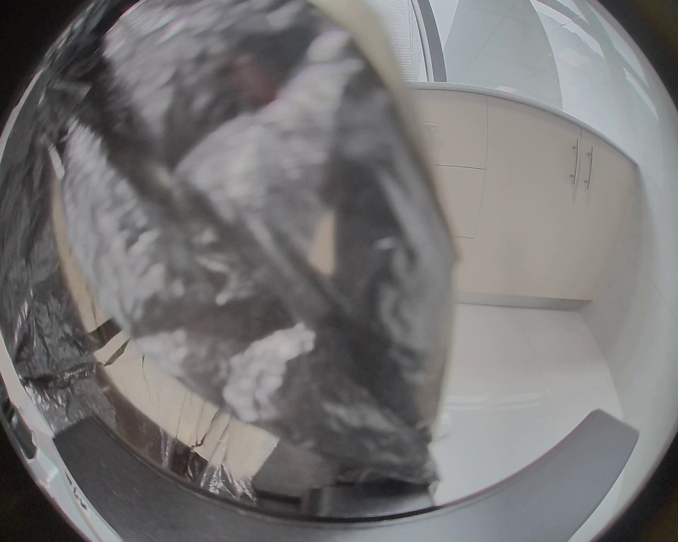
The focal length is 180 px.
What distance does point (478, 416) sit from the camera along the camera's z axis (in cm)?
36.2
